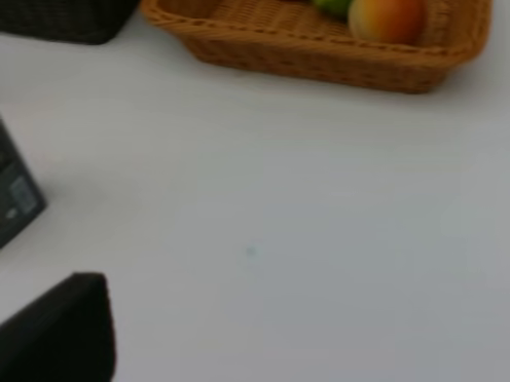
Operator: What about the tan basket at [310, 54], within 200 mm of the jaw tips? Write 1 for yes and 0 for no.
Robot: 0
